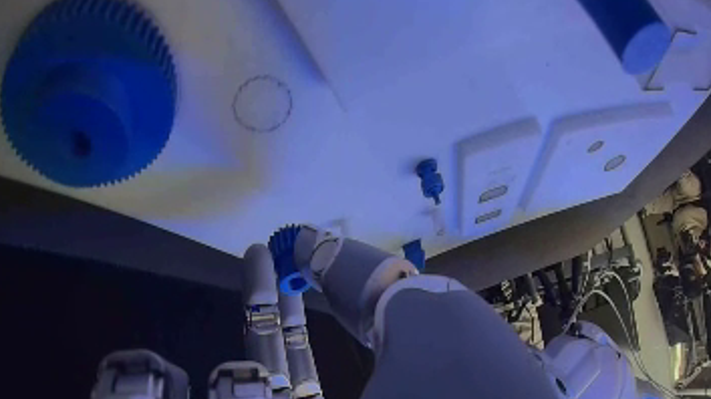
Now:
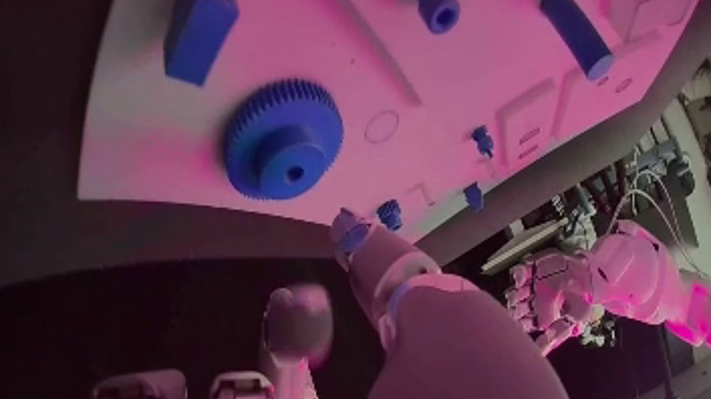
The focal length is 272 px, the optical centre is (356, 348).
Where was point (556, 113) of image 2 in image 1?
[532, 174]
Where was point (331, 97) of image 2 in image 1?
[159, 31]
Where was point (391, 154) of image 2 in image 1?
[288, 160]
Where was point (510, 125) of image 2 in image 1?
[470, 168]
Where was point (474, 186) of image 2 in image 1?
[416, 244]
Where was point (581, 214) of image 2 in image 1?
[528, 302]
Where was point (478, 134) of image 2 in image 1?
[424, 168]
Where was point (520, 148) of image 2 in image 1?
[479, 207]
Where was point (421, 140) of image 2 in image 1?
[337, 151]
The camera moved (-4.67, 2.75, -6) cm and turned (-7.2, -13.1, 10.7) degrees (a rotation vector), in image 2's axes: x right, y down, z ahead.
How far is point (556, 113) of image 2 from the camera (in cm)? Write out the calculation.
In image 1: (532, 174)
Lens distortion: too large to triangulate
Depth by eye ≈ 18.0 cm
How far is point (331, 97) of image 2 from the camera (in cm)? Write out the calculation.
In image 1: (159, 31)
Lens distortion: too large to triangulate
Depth by eye ≈ 11.0 cm
